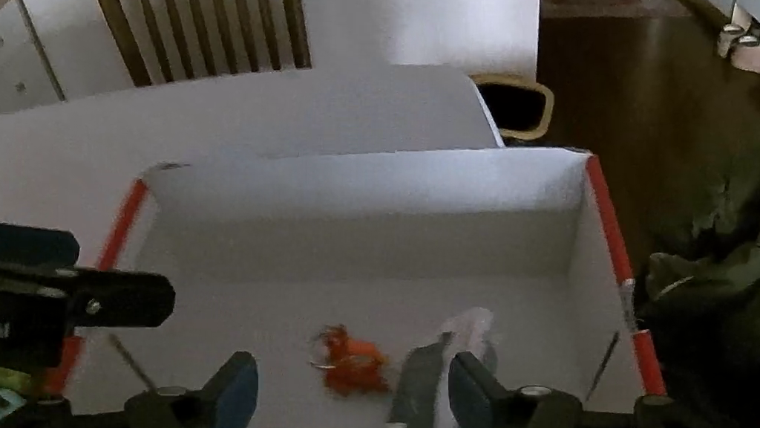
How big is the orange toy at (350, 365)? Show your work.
Actual size ≈ 3.8 cm
Endpoints: (349, 333), (351, 395)
Size in the image = sqrt((351 - 349)^2 + (395 - 333)^2) = 62 px
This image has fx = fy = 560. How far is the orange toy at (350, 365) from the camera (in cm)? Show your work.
Depth = focal length * actual size / size in the image = 560 * 3.8 / 62 = 34.3 cm
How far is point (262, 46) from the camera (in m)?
1.173
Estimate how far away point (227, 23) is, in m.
1.137
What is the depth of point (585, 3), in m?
2.203
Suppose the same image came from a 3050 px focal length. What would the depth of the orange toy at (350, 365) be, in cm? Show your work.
Depth = focal length * actual size / size in the image = 3050 * 3.8 / 62 = 186.9 cm
